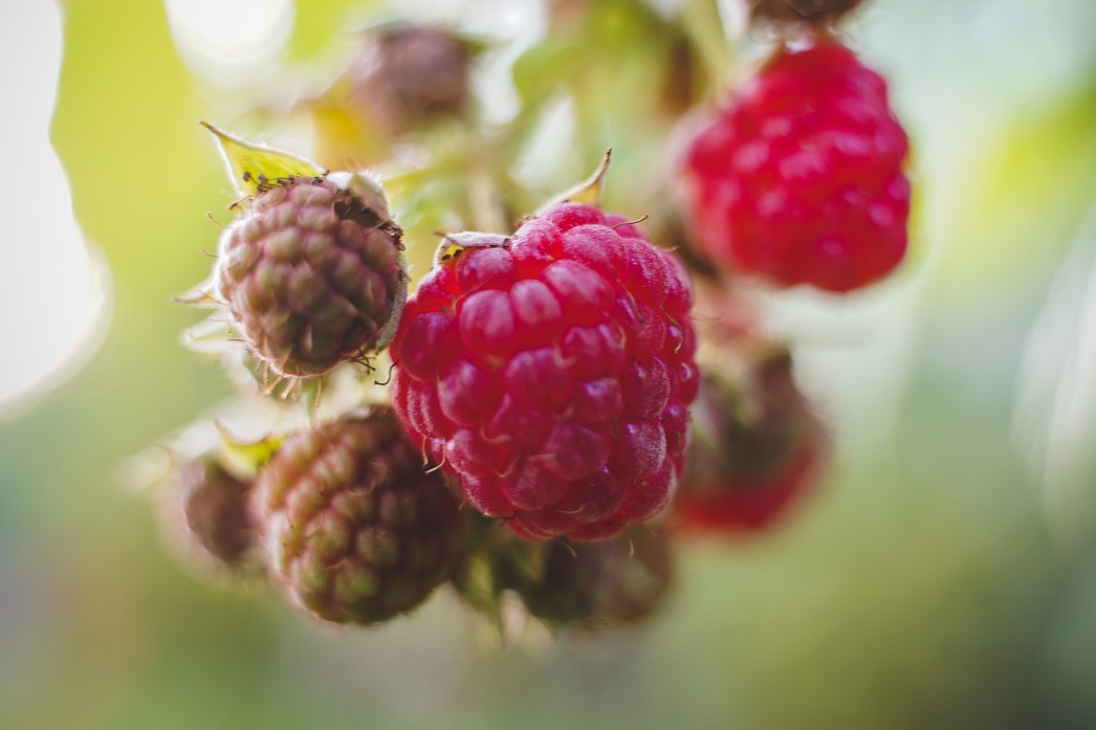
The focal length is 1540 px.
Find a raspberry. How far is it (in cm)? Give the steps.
Position in the image: (553, 372)
Opposite edges: (524, 222), (586, 538)
Size in the image = √((586 − 524)² + (538 − 222)²) = 322 px
Real size ≈ 1.9 cm
Depth = focal length × real size / size in the image = 1540 × 1.9 / 322 = 9.1 cm
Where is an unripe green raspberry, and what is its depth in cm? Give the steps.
Position in the image: (354, 521)
Opposite edges: (290, 438), (419, 601)
Size in the image = √((419 − 290)² + (601 − 438)²) = 208 px
Real size ≈ 1.4 cm
Depth = focal length × real size / size in the image = 1540 × 1.4 / 208 = 10.4 cm
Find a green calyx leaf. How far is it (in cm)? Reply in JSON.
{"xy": [260, 161], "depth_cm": 10.1}
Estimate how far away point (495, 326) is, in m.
0.092
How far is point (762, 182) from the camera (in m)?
0.116
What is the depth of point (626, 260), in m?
0.095
